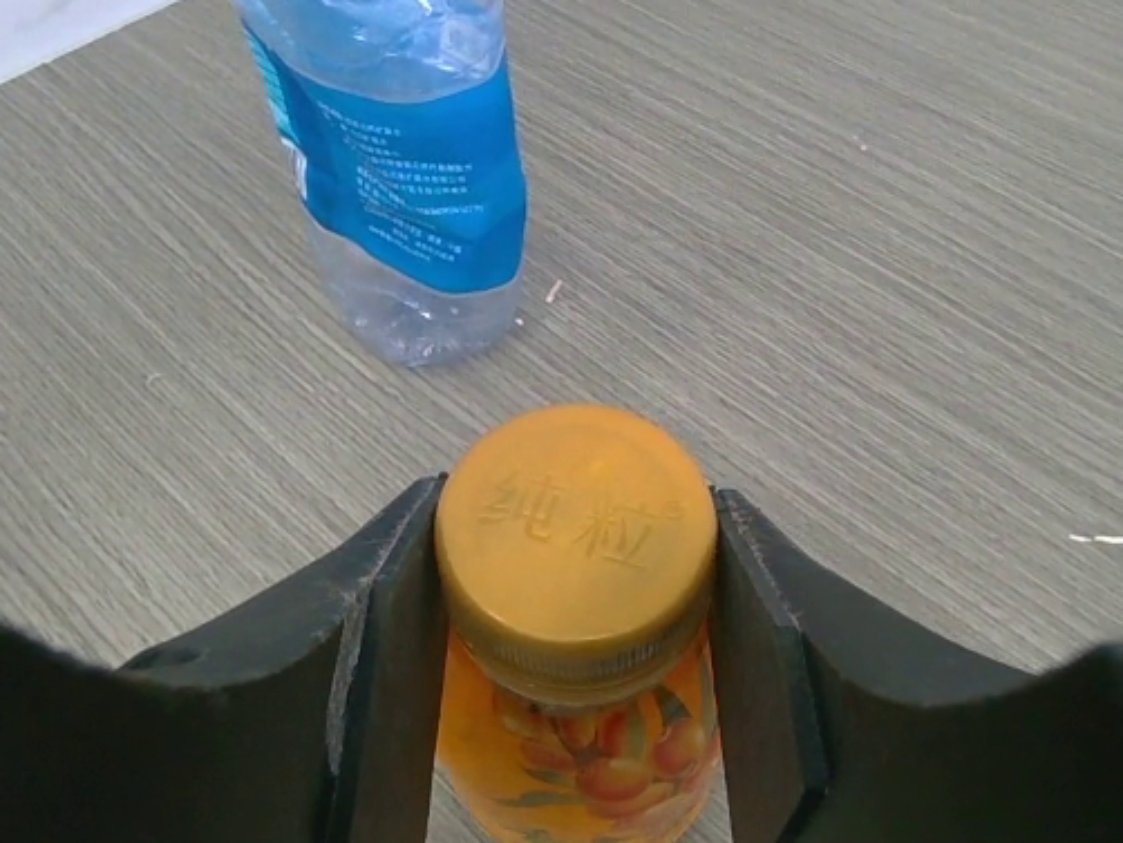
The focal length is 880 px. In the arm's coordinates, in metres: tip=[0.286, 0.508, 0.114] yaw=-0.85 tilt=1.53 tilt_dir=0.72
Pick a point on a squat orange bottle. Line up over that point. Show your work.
Squat orange bottle: pixel (578, 745)
Spot straight below the gripper: (581, 513)
Gap right in the picture ≈ 0.000 m
Gap up in the picture ≈ -0.038 m
Picture right, in the arm's axes = (cos(yaw), sin(yaw)) = (cos(-0.85), sin(-0.85)) = (0.660, -0.751)
Picture up, in the arm's axes = (-sin(yaw), cos(yaw)) = (0.751, 0.660)
Move = gap right × picture right + gap up × picture up = 0.000 × (0.660, -0.751) + (-0.038) × (0.751, 0.660) = (-0.029, -0.025) m
Target = tip + move = (0.286, 0.508) + (-0.029, -0.025) = (0.257, 0.483) m
Length of the move = √((-0.029)² + (-0.025)²) = 0.038 m
Lined up before moving (within 0.02 m)? 0.038 ≥ 0.02, so no
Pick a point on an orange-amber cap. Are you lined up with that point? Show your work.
Orange-amber cap: pixel (578, 510)
Spot straight below the gripper: (581, 513)
Gap right in the picture ≈ 0.000 m
Gap up in the picture ≈ -0.016 m
Picture right, in the arm's axes = (cos(yaw), sin(yaw)) = (cos(-0.85), sin(-0.85)) = (0.660, -0.751)
Picture up, in the arm's axes = (-sin(yaw), cos(yaw)) = (0.751, 0.660)
Move = gap right × picture right + gap up × picture up = 0.000 × (0.660, -0.751) + (-0.016) × (0.751, 0.660) = (-0.012, -0.011) m
Target = tip + move = (0.286, 0.508) + (-0.012, -0.011) = (0.274, 0.497) m
Length of the move = √((-0.012)² + (-0.011)²) = 0.016 m
Lined up (within 0.02 m)? 0.016 < 0.02, so yes
